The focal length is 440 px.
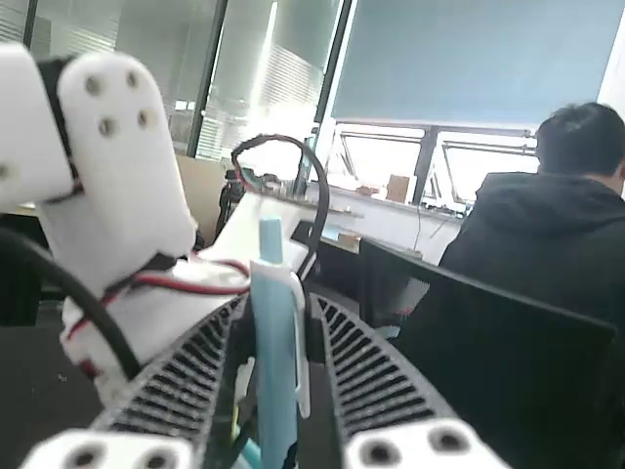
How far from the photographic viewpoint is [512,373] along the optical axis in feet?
2.199

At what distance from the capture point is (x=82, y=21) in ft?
9.056

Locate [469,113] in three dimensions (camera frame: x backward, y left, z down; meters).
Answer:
(-2.485, -0.906, -0.640)

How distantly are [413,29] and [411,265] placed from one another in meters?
2.488

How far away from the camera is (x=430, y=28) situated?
2700 mm

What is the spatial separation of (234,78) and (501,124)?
1849mm

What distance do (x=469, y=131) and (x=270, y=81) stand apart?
1.542m

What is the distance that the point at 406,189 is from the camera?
2.745m

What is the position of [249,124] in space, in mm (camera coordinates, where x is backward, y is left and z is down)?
(-3318, 430, -777)

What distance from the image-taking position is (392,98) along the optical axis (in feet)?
9.332

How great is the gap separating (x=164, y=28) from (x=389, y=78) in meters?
1.524

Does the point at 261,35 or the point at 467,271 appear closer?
the point at 467,271

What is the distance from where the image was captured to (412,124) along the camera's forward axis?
273.5cm

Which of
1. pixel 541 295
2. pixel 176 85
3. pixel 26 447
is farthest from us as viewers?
pixel 176 85

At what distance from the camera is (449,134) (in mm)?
2603

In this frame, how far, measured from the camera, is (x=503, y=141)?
7.822 feet

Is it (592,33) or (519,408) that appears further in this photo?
(592,33)
